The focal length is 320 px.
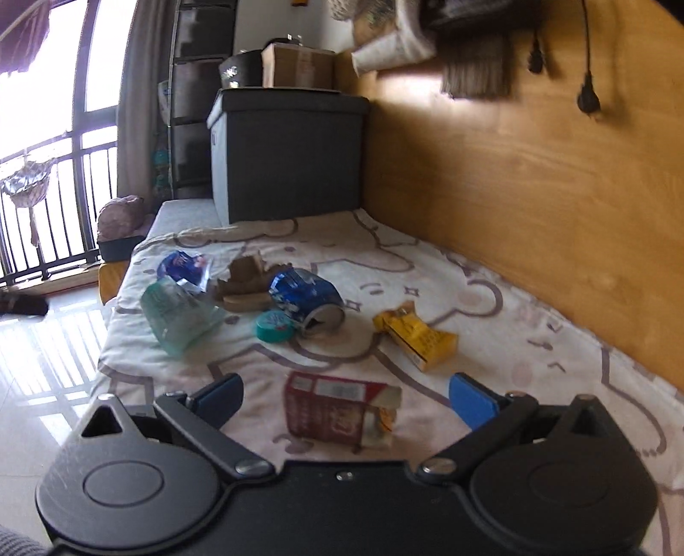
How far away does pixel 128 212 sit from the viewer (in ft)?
4.207

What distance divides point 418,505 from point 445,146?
0.628 metres

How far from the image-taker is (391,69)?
619 mm

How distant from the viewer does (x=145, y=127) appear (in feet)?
4.570

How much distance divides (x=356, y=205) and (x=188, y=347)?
0.635 m

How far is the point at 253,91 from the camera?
0.583m

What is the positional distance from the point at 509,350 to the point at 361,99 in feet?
2.283

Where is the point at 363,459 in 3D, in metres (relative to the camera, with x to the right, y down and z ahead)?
(0.011, 0.126, 0.227)

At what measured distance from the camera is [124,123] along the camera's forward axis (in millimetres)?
1340

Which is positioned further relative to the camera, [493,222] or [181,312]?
[493,222]

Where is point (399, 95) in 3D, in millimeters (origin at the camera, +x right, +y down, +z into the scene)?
(116, -468, 623)

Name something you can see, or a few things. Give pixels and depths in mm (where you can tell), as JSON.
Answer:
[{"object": "bed", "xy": [427, 273], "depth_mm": 550}, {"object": "bedsheet", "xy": [491, 342], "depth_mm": 371}, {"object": "red carton", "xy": [337, 411]}]

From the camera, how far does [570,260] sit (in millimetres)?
378

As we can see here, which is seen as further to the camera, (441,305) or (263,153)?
(263,153)

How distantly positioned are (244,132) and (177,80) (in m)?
0.874

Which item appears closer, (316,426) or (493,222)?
(316,426)

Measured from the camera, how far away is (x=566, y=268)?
38.7cm

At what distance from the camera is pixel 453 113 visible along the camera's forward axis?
0.506 m
